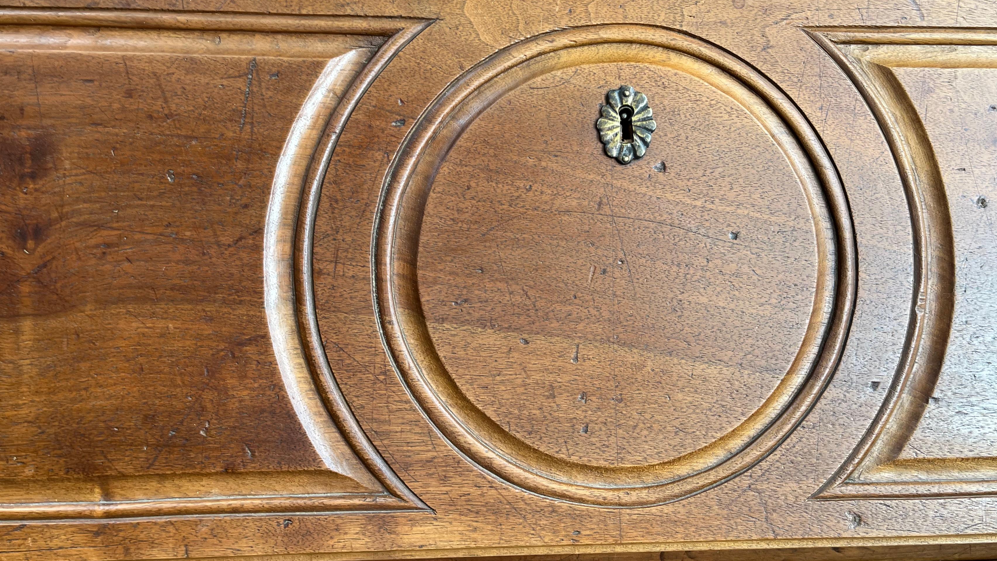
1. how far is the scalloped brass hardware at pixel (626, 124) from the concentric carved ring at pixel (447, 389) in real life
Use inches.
6.0 inches.
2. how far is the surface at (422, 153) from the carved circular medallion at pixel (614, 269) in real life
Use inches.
4.2 inches.
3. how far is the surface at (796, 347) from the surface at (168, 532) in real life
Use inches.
12.4 inches.
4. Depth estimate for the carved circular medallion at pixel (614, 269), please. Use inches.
18.5 inches.
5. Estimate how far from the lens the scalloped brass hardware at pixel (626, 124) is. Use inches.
18.4 inches.
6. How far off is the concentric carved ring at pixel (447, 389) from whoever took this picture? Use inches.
18.6 inches.
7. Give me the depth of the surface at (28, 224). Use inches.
17.5 inches.
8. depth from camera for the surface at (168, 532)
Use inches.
18.2 inches.
